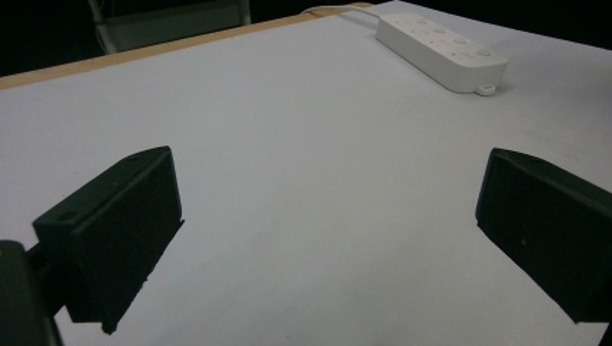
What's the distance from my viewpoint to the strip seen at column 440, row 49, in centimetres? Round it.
Close to 37 cm.

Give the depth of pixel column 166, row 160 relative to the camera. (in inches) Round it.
Looks like 3 in.

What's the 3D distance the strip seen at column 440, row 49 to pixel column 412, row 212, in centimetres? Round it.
Best guess: 25 cm.

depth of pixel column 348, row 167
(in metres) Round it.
Estimated at 0.26 m.

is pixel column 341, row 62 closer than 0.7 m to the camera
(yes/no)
yes

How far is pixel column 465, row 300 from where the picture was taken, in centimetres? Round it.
Depth: 17 cm.

